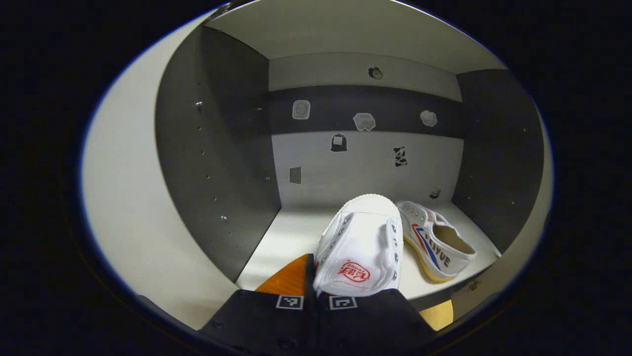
How far does the surface at x=363, y=150 lie from the point of view of this shot, in millimetres? Reply in plain English.
Answer:
The surface at x=363, y=150 lies at roughly 321 millimetres from the camera.
Compute the depth of the surface at x=199, y=128 in camera coordinates. (in millimetres) Reply in plain English.
Answer:
The distance between the camera and the surface at x=199, y=128 comes out to 126 millimetres.
What's the front-to-back distance from the surface at x=329, y=288 to the surface at x=373, y=188, relative to the camera, in millimetres? Reply in plain English.
Answer:
The surface at x=373, y=188 is farther from the camera than the surface at x=329, y=288 by 278 millimetres.
How much distance separates the camera from the surface at x=371, y=146, in millimetres? Reply in plain English.
Answer:
In camera coordinates, the surface at x=371, y=146 has a depth of 315 millimetres.
